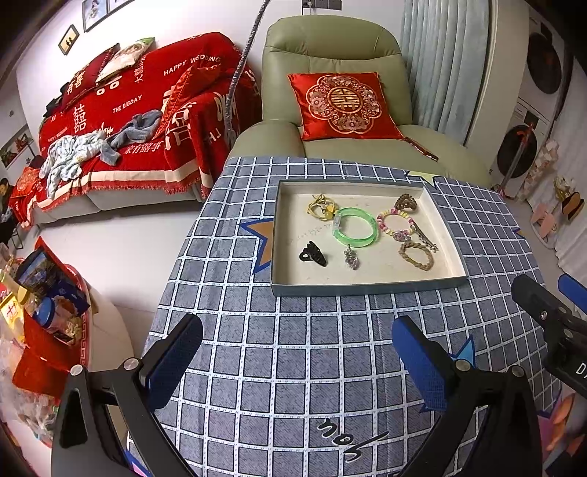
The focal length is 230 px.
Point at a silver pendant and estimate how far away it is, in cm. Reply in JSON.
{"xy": [352, 258], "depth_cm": 32.4}
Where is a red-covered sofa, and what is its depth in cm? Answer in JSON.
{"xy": [137, 88], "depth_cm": 95.1}
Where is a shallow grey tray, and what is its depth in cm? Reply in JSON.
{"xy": [367, 288], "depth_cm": 27.4}
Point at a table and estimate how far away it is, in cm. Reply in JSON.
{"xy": [293, 367], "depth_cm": 24.1}
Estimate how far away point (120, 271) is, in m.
0.940
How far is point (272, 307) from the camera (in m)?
0.287
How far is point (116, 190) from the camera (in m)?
0.917
